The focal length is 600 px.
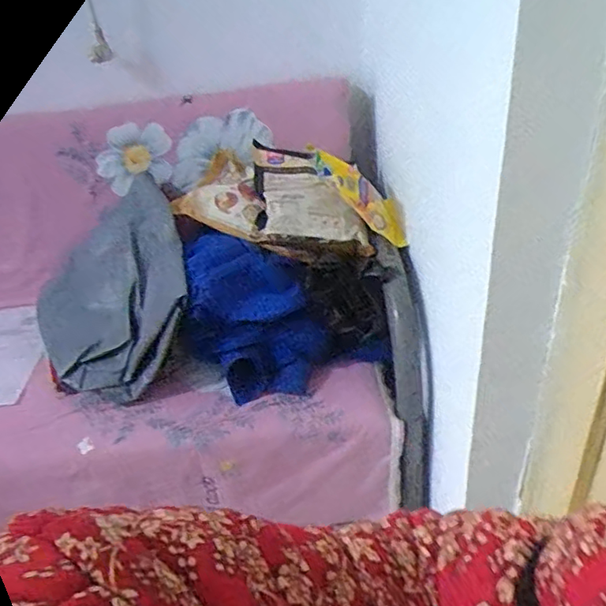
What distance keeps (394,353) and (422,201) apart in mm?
539

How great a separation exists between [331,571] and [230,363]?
33.21 inches

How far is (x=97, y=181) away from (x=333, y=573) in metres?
1.210

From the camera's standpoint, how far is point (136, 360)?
3.645 feet

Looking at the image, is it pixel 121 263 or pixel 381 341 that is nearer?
pixel 381 341

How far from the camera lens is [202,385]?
3.671 ft

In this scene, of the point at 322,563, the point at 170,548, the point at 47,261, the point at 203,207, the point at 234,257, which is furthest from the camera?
the point at 47,261

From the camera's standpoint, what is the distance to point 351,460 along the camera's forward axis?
107.6 centimetres

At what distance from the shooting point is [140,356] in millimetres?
1107

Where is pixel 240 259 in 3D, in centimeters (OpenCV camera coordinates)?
(-11.4, -8.0, 108.4)

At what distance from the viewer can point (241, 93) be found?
1.208 metres

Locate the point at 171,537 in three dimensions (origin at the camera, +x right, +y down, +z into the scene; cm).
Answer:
(-5.3, 9.5, 24.2)

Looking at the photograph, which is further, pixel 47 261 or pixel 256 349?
pixel 47 261

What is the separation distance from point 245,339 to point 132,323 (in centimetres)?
22.8

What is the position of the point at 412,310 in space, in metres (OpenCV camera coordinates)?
(0.198, 0.014, 1.079)

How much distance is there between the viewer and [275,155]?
128.8cm

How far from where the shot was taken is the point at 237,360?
1.105 meters

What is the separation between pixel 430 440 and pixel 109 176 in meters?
0.873

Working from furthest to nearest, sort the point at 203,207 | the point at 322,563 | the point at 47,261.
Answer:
the point at 47,261 → the point at 203,207 → the point at 322,563

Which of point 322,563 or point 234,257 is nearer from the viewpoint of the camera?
point 322,563

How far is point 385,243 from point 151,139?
54.3 centimetres

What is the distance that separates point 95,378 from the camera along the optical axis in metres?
1.133

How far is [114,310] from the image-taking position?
116.7 centimetres
